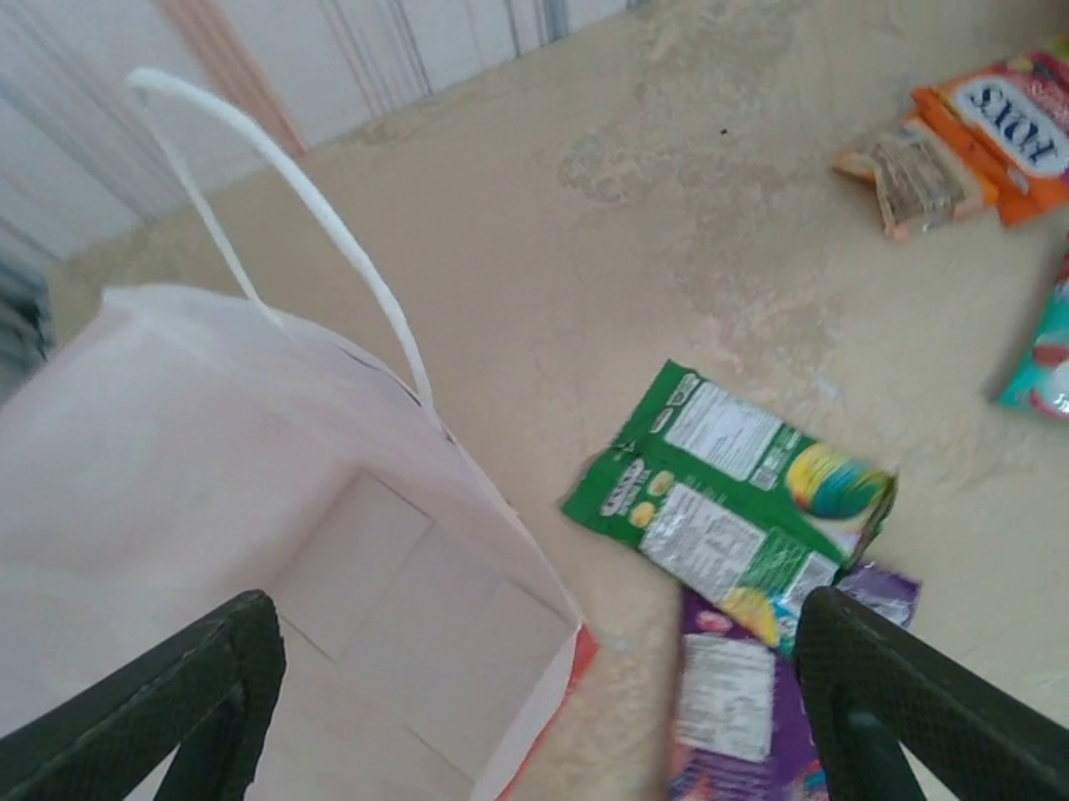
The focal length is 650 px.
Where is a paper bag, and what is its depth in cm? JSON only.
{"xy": [209, 449], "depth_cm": 30.0}
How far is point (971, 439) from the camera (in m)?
0.42
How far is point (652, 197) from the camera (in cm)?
52.0
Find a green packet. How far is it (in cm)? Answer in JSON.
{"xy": [747, 508], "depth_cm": 39.1}
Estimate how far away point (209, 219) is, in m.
0.58
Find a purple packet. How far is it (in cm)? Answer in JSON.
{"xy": [744, 746], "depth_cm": 34.6}
